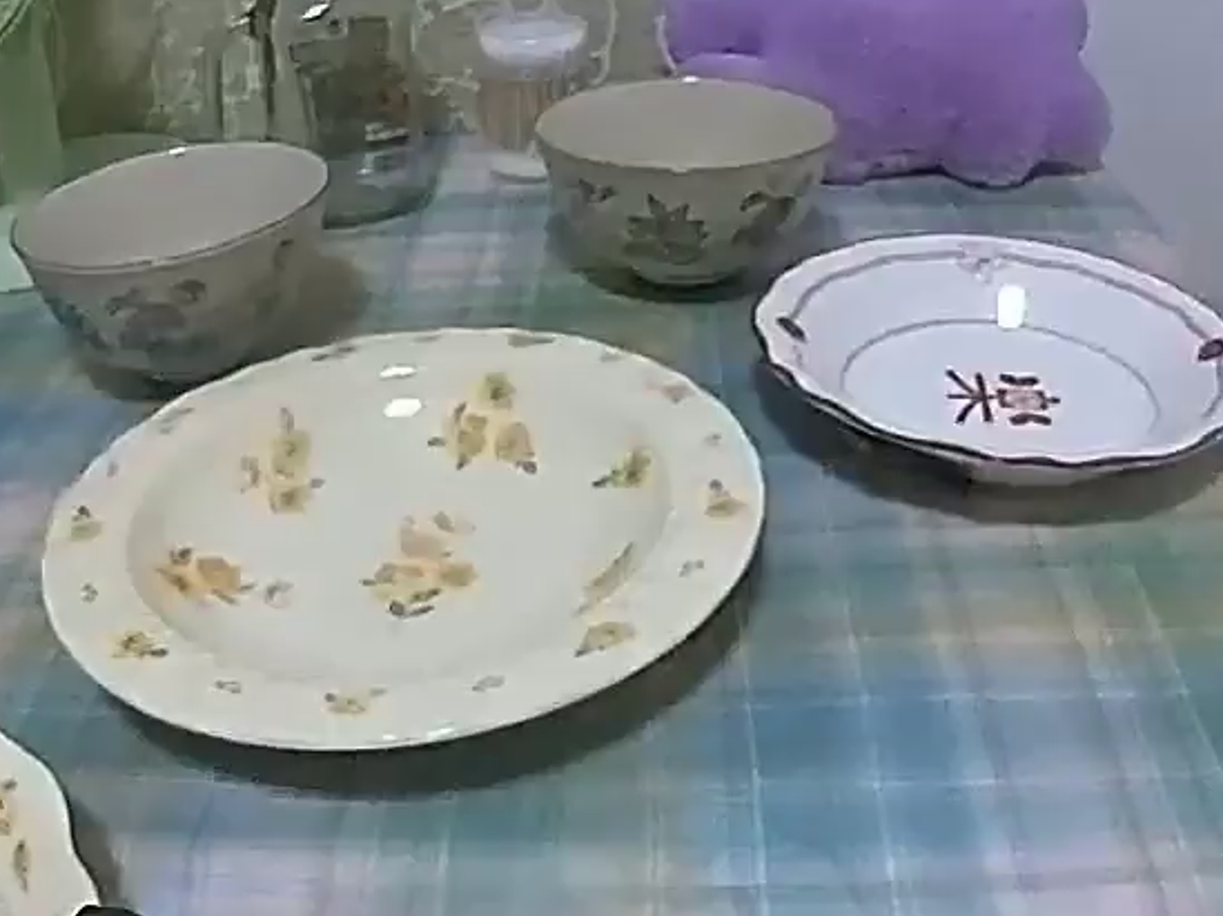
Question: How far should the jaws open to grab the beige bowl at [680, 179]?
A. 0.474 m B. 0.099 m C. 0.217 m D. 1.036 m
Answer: B

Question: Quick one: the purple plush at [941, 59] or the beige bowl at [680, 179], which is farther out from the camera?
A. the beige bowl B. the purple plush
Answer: B

